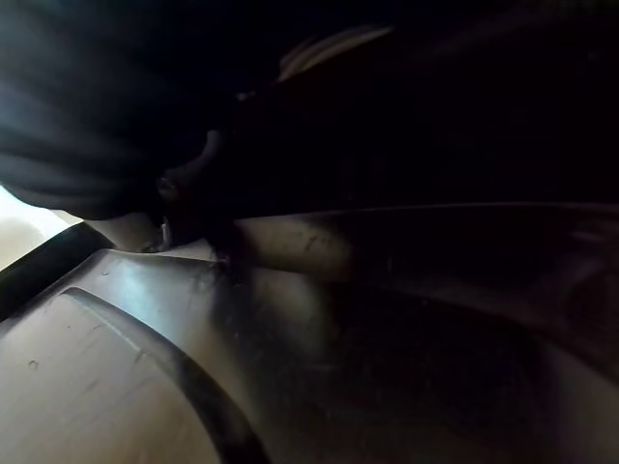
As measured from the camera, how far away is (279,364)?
74 millimetres

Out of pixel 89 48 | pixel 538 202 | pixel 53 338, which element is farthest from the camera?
pixel 53 338

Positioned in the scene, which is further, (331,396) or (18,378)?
(18,378)

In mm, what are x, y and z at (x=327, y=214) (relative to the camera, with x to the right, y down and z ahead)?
(10, -10, 95)

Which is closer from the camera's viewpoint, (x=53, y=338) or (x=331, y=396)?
(x=331, y=396)

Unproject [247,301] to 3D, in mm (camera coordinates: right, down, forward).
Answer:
(-15, 17, 93)

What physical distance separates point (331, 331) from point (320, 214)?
1.50 inches

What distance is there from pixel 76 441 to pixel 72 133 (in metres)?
0.073

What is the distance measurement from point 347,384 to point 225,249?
0.066 metres

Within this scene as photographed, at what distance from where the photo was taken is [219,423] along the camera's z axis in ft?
0.225

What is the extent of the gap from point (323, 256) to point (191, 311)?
46 mm

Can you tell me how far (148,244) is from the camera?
11.6 centimetres

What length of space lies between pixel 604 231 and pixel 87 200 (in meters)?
0.122

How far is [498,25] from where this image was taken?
0.248ft

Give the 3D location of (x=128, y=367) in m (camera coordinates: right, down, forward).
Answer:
(-0.046, 0.034, 0.085)

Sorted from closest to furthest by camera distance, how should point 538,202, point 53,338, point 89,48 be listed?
point 89,48, point 538,202, point 53,338

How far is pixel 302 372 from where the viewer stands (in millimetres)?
70

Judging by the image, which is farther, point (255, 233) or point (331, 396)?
point (255, 233)

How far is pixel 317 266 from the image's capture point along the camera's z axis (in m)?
0.091

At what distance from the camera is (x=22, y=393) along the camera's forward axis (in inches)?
3.50

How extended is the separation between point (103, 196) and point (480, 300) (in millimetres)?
97

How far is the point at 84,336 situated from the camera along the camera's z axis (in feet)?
0.325

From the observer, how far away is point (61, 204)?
82 mm
